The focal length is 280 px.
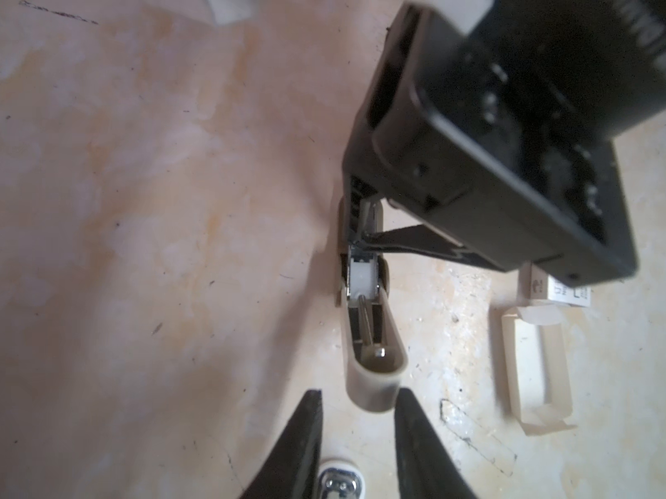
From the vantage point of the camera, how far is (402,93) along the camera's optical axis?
0.150ft

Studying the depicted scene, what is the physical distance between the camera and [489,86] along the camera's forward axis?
2.04 inches

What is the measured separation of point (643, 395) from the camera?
0.167 metres

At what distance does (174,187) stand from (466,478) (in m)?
0.229

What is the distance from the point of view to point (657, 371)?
0.170 m

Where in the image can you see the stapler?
(373, 346)

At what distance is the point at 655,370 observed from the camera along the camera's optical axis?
6.68 inches

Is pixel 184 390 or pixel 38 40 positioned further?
pixel 38 40

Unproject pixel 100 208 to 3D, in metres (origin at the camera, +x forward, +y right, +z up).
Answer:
(0.167, -0.126, 0.021)

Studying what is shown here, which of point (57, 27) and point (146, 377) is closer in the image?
point (146, 377)

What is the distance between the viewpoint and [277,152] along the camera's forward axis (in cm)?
17.6

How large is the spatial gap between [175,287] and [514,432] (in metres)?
0.211

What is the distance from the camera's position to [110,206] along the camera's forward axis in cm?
16.7

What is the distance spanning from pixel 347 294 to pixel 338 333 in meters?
0.030

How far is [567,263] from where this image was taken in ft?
0.190

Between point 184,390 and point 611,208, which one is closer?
point 611,208

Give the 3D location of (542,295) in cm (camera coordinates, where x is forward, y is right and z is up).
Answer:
(16.1, 12.8, -2.6)

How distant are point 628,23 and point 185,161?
0.187 metres
